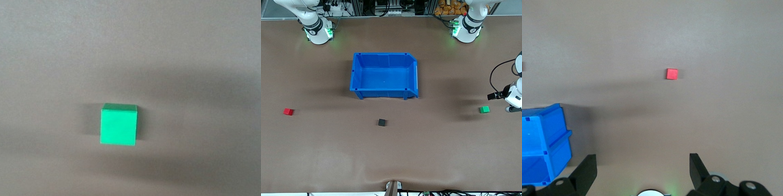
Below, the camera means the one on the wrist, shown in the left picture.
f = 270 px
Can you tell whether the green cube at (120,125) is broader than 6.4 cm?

No.

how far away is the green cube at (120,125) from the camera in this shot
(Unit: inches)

9.8

